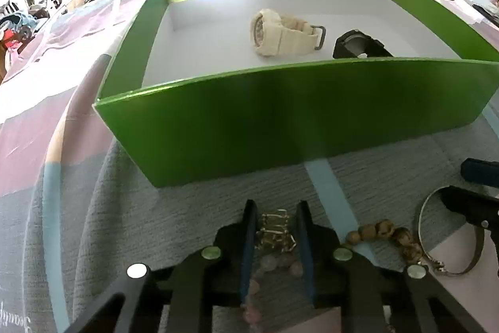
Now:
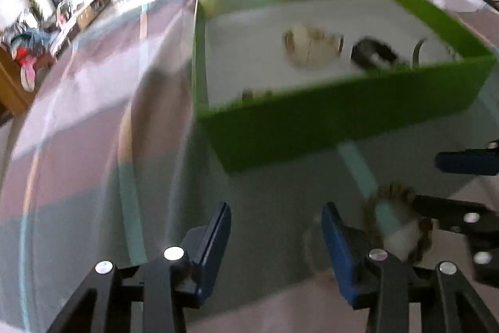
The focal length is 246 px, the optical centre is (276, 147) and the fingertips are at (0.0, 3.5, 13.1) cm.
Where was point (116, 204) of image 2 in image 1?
[39, 212]
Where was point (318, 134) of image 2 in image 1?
[279, 142]
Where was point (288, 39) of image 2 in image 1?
[258, 26]
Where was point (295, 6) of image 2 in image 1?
out of view
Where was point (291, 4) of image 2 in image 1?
out of view
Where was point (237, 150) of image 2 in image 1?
[164, 155]
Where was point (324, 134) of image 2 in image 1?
[287, 143]
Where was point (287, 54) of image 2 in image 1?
[255, 44]
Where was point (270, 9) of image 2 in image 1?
out of view
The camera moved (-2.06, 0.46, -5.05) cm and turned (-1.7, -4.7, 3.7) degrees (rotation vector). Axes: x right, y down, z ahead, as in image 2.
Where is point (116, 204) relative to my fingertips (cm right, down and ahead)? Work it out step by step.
In image 1: (39, 212)
Lens distortion: too large to triangulate
Depth by eye ≈ 17.0 cm
Right of the camera ≈ -13.5 cm
Down from the camera ≈ 4.9 cm
From the fingertips = (right, down, depth) - fingertips = (-13.5, 4.9, 17.0) - (0.0, 3.5, 13.1) = (-13.5, 1.4, 3.9) cm
Between the fingers? no
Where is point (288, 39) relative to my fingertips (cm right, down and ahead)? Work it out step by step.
In image 1: (258, 26)
Lens distortion: significant, but it mostly cancels in the depth
With the camera's turn undone = (258, 26) rotated by (1.7, 4.7, -3.7) degrees = (270, 18)
Parallax in y = 18 - 39 = -21 px
Pixels from centre = 18 - 147 = -129 px
Depth = (focal length × move down - pixels from centre × move ahead) / parallax = (246 × 0.46 - (-129) × (-5.05)) / (-21) = (113.16 - 651.45) / (-21) = -538.29 / (-21) = 25.6 cm
Right of the camera ≈ 1.4 cm
Down from the camera ≈ -12.0 cm
From the fingertips = (right, down, depth) - fingertips = (1.4, -12.0, 25.6) - (0.0, 3.5, 13.1) = (1.4, -15.5, 12.5) cm
Between the fingers? no
